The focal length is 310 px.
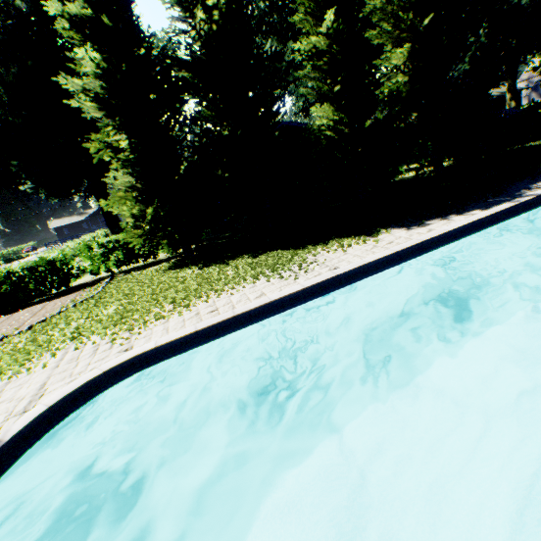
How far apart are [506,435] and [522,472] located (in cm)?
66

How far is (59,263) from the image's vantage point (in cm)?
1579

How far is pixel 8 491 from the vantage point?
4.65 meters

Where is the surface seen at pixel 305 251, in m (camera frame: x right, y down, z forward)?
(1.13, -0.61, 9.98)

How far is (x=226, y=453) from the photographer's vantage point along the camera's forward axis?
7.06m

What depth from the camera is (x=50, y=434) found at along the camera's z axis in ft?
17.5

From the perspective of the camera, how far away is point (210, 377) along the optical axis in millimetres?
6886

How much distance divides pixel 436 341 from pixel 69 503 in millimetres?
8368

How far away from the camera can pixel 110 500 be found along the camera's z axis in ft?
19.9

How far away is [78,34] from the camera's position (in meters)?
11.8

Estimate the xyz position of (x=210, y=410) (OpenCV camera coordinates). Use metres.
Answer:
(-1.32, 3.10, 7.04)

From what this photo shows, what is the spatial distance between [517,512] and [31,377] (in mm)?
8824

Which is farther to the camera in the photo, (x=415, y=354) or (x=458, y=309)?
(x=458, y=309)

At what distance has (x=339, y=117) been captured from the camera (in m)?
15.8

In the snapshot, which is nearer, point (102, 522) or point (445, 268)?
point (102, 522)

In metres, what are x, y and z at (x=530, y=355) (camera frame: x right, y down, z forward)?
(5.63, 1.83, 6.60)

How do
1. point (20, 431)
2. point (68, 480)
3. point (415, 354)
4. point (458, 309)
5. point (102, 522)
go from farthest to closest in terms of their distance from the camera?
point (458, 309)
point (415, 354)
point (102, 522)
point (68, 480)
point (20, 431)

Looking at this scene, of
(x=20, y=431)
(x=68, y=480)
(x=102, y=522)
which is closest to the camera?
(x=20, y=431)

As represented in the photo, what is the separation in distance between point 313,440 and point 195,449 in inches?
105

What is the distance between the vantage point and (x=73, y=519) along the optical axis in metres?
5.46

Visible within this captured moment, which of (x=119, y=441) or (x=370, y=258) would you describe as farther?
(x=370, y=258)

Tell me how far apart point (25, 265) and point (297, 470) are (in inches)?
594

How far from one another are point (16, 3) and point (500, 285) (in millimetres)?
32152
